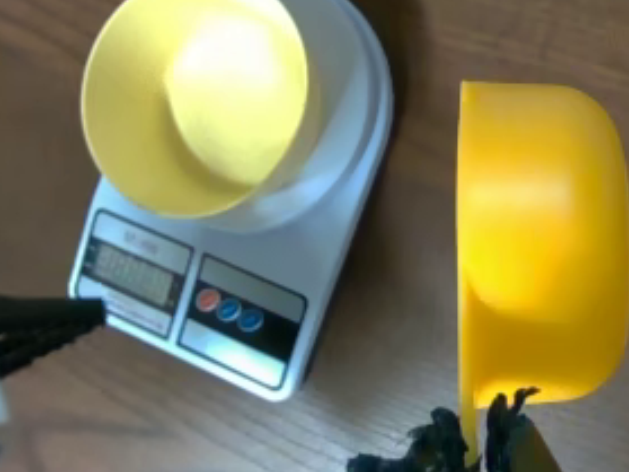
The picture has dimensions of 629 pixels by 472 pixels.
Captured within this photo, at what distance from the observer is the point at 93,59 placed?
379 mm

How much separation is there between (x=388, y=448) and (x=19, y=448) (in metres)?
0.235

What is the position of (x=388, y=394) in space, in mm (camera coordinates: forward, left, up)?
(398, -41, -85)

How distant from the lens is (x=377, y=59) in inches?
15.35

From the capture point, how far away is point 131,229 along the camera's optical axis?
44.0cm

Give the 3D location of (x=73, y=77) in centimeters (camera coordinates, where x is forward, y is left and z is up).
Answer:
(48.9, 14.7, 9.9)

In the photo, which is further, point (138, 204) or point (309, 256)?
point (309, 256)

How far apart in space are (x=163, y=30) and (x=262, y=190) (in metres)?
0.107

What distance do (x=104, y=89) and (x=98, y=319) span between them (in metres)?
0.118

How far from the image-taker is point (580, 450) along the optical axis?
0.356 metres

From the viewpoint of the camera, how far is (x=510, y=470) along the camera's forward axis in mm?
67

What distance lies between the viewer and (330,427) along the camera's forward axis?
410mm

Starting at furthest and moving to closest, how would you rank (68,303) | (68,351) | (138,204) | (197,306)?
(68,351)
(197,306)
(138,204)
(68,303)

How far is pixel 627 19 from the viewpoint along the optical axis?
0.357 metres

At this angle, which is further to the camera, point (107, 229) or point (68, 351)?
point (68, 351)

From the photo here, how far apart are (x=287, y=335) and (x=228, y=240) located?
0.061 meters

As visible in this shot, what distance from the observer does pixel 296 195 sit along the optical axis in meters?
0.379

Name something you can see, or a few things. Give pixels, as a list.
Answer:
- bright yellow measuring spoon [542, 236]
